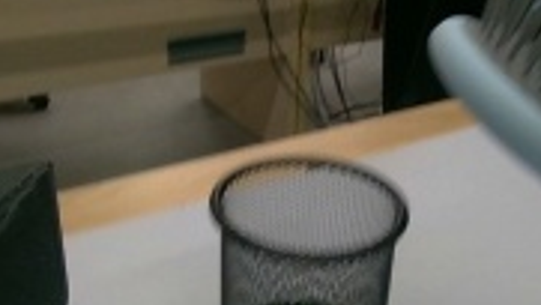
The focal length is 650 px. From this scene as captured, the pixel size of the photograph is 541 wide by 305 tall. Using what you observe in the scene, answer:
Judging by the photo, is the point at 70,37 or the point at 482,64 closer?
the point at 482,64

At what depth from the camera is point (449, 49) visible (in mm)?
179

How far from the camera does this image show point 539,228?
45.5 cm

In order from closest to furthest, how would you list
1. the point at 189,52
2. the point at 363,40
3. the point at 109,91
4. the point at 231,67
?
1. the point at 189,52
2. the point at 363,40
3. the point at 231,67
4. the point at 109,91

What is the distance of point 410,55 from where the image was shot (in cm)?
155.1

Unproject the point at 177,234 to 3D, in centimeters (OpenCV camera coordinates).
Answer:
(-6.2, 5.5, 44.2)

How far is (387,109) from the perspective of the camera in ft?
5.395

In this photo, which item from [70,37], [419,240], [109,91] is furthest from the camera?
[109,91]

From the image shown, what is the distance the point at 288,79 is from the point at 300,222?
57.95 inches

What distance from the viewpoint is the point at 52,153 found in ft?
6.172

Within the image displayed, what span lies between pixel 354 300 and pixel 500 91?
5.46 inches

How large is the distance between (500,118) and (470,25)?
0.107 ft

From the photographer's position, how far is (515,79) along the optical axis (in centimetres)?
17.1

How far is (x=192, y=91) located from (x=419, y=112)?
171.8 cm

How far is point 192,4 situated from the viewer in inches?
61.42

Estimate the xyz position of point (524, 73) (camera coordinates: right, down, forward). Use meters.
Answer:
(0.070, -0.022, 0.175)

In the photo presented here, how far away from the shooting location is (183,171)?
0.562m

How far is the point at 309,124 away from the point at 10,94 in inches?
31.71

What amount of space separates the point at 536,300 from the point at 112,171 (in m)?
1.541

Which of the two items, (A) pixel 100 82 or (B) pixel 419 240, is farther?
(A) pixel 100 82

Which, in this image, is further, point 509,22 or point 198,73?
point 198,73

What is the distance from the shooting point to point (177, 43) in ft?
5.203

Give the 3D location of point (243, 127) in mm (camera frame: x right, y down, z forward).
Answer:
(-82, -81, 2073)
